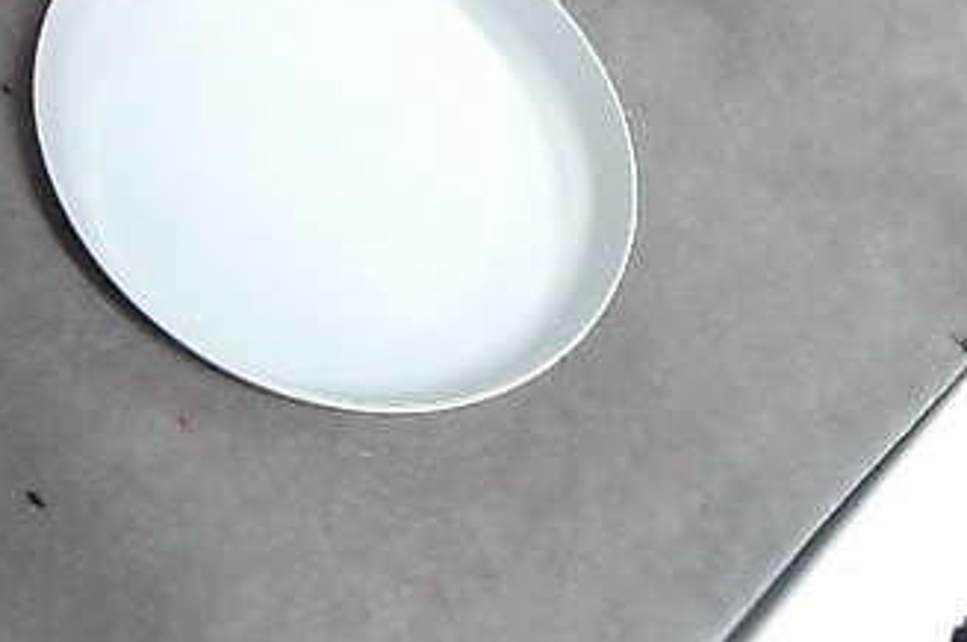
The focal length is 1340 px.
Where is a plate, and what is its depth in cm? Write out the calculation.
Pixel: (334, 133)
Edges: (50, 0), (619, 285)
Apparent span = sqrt((619 - 50)**2 + (285 - 0)**2) = 636 px
True span ~ 19.0 cm
Distance from the camera = focal length * true span / apparent span = 1340 * 19.0 / 636 = 40.0 cm
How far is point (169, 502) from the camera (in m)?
0.355
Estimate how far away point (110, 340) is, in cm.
36.7
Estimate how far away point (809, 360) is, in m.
0.454
